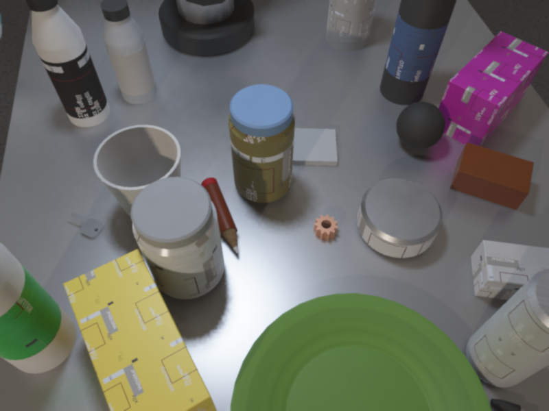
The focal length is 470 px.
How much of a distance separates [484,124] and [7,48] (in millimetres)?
2221

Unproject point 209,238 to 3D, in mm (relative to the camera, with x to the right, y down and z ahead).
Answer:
(-55, 28, 401)

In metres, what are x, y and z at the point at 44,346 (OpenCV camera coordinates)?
(-0.193, 0.119, 0.395)

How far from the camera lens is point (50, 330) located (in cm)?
39.3

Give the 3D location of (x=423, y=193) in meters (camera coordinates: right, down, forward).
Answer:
(0.158, -0.013, 0.500)

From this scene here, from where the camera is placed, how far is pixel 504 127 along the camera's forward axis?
606mm

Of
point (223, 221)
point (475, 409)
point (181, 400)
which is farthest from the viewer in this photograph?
point (223, 221)

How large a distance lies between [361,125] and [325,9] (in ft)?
0.858

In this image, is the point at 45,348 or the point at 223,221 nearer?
the point at 45,348

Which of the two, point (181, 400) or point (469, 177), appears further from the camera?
point (469, 177)

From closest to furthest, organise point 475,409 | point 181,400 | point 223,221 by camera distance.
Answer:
point 181,400, point 475,409, point 223,221

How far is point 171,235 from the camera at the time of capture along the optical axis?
37.7cm

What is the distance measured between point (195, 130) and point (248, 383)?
1.069ft

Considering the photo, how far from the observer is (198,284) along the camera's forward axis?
0.442 m

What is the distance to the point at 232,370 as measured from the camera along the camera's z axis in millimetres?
427

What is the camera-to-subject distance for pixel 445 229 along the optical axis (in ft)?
1.694

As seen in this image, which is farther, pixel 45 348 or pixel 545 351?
pixel 45 348

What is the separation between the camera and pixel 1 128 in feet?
6.018

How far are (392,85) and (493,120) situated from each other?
0.437 ft

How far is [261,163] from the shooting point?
471 millimetres

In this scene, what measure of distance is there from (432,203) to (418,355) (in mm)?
158

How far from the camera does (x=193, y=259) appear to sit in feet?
1.322

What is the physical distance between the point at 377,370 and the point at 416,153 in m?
0.277
